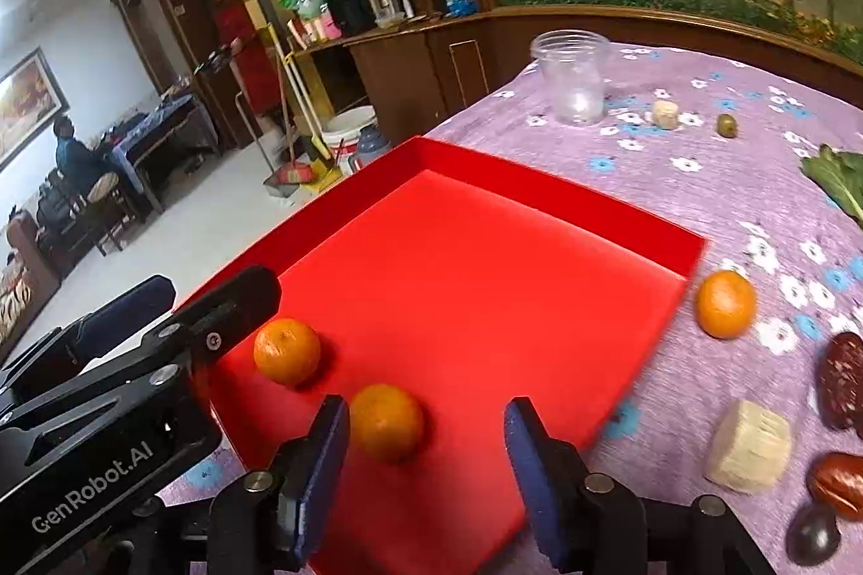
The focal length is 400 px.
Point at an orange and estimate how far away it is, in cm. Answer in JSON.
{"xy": [288, 350], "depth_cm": 19.3}
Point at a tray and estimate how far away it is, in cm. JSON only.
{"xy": [461, 277], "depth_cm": 23.5}
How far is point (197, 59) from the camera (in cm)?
255.2
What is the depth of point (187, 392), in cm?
6.5
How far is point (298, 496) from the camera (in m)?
0.07
